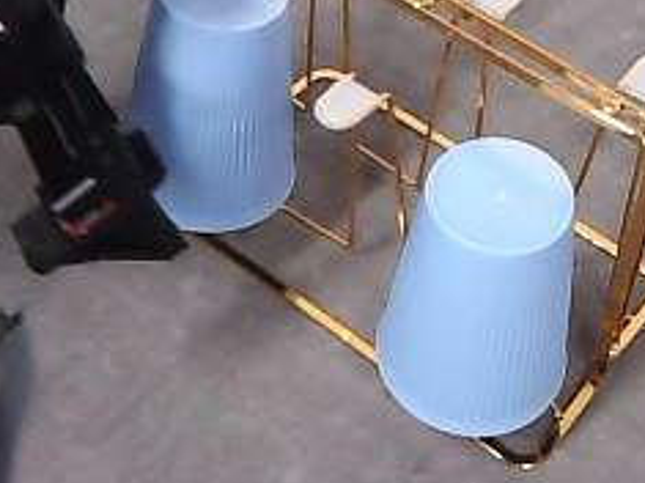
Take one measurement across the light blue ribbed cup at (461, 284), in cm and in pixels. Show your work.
Actual size ≈ 6.8 cm
Edges: (393, 281), (569, 291)
Apparent size = √((569 - 393)² + (291 - 281)²) = 176 px
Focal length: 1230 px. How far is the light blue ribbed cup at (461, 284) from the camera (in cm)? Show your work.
Depth = focal length · actual size / apparent size = 1230 · 6.8 / 176 = 47.5 cm
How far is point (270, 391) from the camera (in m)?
0.55
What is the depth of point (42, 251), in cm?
45.7
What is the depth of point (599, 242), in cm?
61.8
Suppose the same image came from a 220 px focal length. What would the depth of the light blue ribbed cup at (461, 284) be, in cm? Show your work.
Depth = focal length · actual size / apparent size = 220 · 6.8 / 176 = 8.5 cm
